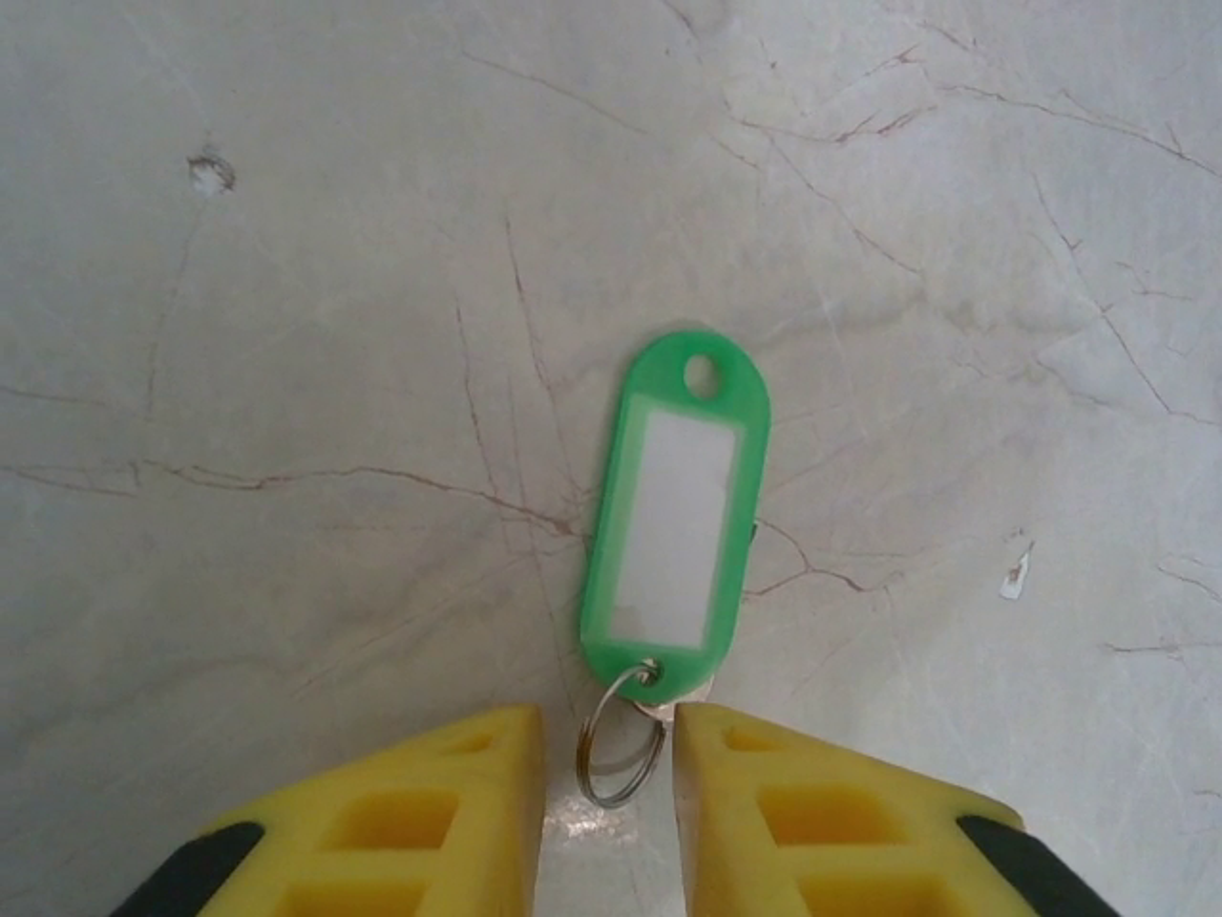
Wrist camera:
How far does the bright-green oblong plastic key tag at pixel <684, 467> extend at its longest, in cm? Around 4.9 centimeters
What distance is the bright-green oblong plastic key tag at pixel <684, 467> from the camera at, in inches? Around 3.9 inches
